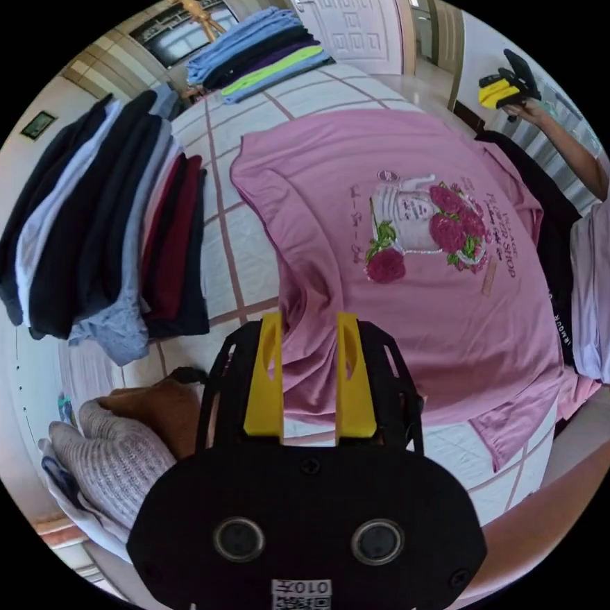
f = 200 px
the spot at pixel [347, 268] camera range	236 millimeters
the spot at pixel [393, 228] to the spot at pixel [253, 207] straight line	216 millimeters
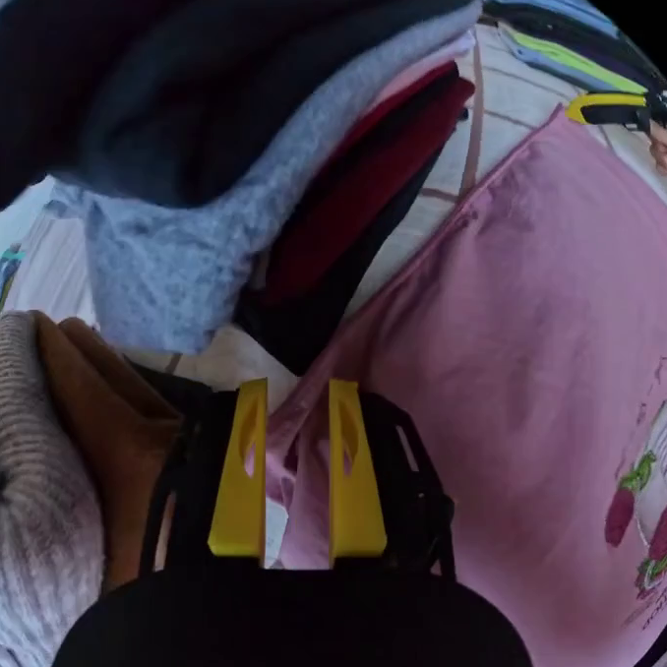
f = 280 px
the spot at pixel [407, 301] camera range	136 millimeters
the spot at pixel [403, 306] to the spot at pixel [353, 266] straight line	33 millimeters
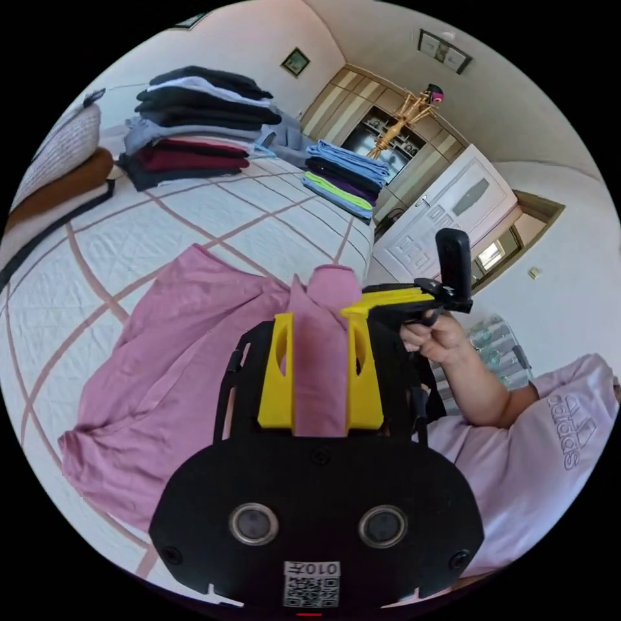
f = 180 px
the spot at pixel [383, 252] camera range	2364 millimeters
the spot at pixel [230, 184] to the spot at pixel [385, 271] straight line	2453 millimeters
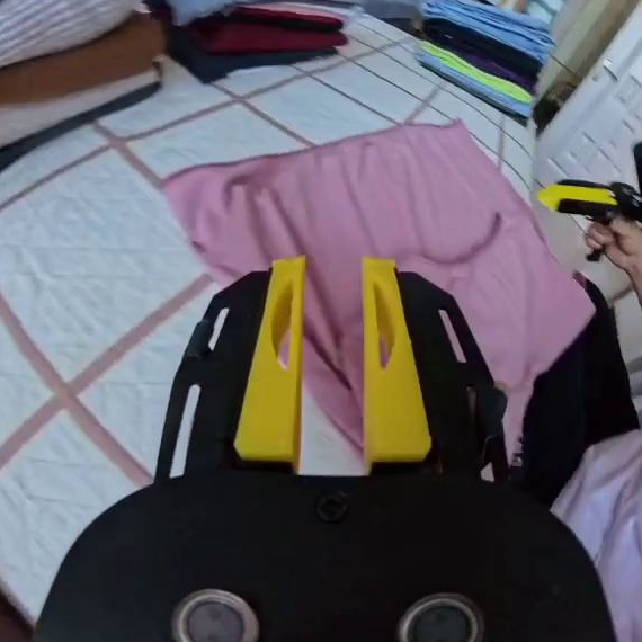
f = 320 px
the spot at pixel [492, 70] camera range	652 millimeters
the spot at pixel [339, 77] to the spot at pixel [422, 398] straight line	656 millimeters
